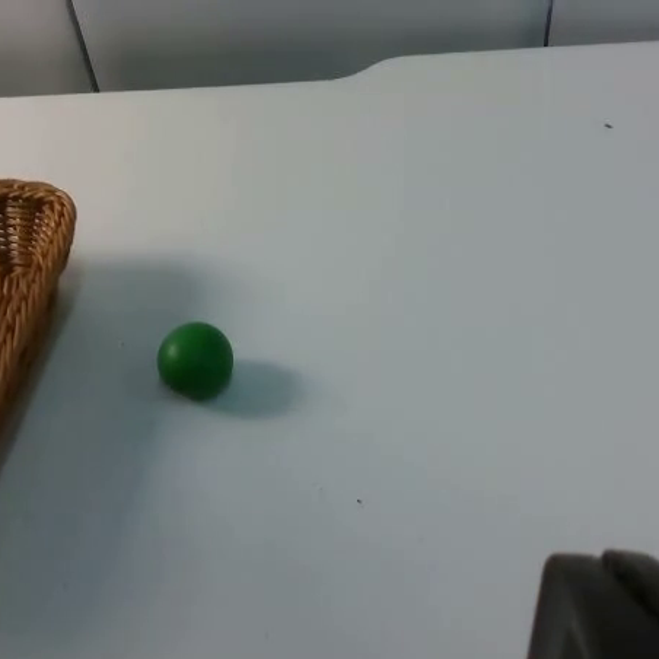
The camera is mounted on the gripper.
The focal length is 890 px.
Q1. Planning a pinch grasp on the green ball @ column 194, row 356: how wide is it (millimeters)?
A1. Just about 43mm.

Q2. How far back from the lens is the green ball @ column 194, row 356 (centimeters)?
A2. About 50.0cm from the camera.

